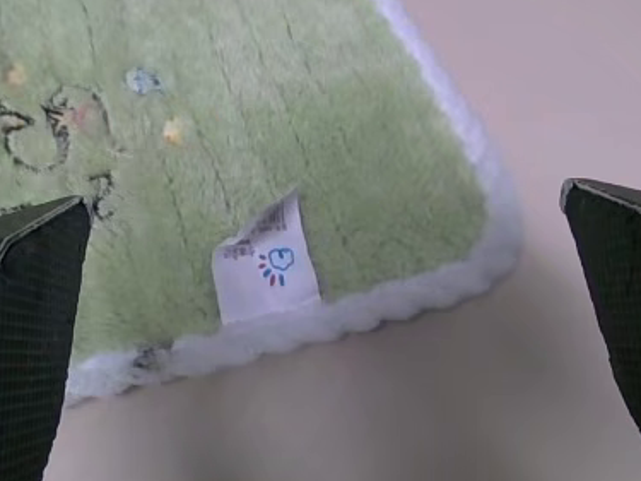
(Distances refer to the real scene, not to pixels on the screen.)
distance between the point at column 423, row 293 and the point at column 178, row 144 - 0.073 meters
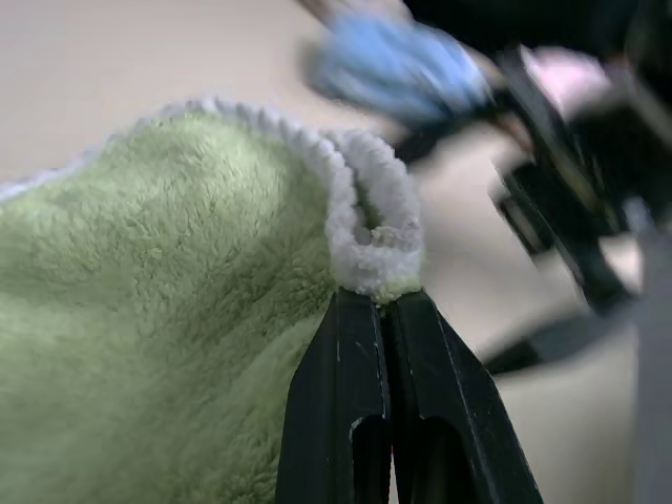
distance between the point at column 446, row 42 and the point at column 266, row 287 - 0.393 meters
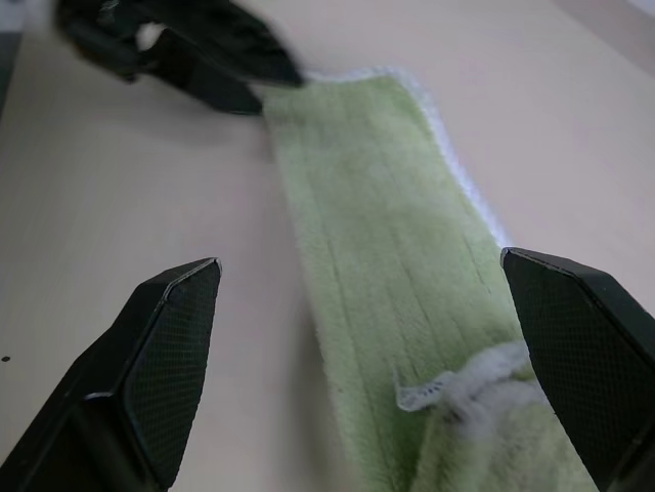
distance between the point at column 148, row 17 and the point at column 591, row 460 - 0.222 meters
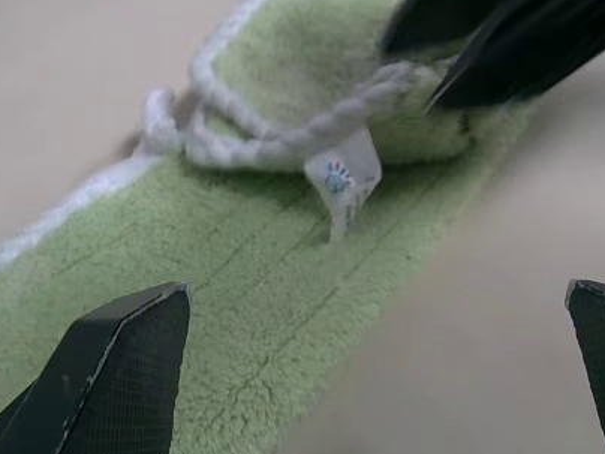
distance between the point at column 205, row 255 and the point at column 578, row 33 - 0.124 meters
